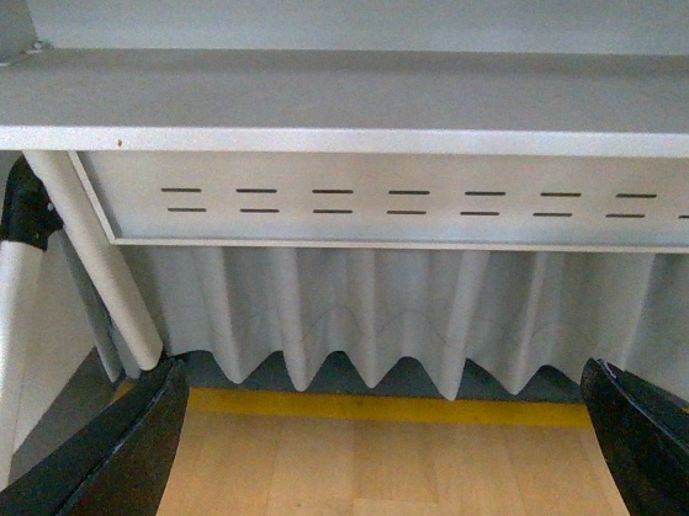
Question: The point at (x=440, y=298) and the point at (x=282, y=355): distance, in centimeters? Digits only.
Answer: 26.8

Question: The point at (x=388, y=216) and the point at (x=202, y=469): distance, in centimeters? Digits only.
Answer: 44.6

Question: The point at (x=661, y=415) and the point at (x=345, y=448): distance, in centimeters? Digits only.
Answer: 69.6

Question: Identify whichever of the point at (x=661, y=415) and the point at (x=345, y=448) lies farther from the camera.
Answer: point at (x=345, y=448)

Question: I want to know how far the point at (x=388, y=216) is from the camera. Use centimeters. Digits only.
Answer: 60.5

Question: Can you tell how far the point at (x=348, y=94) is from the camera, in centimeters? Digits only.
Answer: 42.5

